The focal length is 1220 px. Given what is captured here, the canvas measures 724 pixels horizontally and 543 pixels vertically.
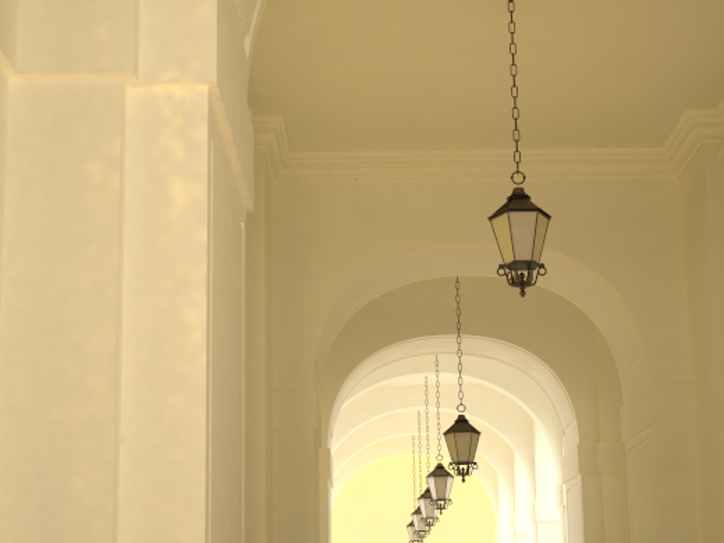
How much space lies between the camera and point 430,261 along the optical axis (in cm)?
1395

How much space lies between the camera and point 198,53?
4620 millimetres

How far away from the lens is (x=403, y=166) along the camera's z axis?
13492mm

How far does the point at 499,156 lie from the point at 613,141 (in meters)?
1.23

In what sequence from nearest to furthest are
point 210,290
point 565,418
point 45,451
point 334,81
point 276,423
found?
point 45,451 → point 210,290 → point 334,81 → point 276,423 → point 565,418

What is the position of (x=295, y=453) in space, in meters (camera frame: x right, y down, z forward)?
(-0.70, 1.91, 12.72)

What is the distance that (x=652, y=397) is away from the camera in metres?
12.8

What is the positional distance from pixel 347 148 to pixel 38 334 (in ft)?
30.4

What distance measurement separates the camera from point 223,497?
472cm

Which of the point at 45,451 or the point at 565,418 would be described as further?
the point at 565,418

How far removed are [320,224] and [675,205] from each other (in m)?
3.90

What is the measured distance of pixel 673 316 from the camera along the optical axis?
1311 cm

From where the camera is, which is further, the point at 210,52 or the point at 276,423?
the point at 276,423

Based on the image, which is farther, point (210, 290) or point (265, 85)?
point (265, 85)

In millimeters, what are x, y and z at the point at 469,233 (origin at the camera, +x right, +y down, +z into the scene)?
(1178, -406, 13380)

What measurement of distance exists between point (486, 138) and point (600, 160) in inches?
53.0

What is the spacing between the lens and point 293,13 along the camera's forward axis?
10472 millimetres

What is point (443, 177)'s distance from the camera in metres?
13.5

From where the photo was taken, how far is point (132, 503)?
4194 mm

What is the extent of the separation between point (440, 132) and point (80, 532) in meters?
9.37

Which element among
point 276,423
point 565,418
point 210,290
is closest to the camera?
point 210,290

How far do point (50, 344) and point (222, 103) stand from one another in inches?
46.1

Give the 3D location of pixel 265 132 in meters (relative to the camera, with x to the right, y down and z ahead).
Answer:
(-0.97, -1.38, 12.51)
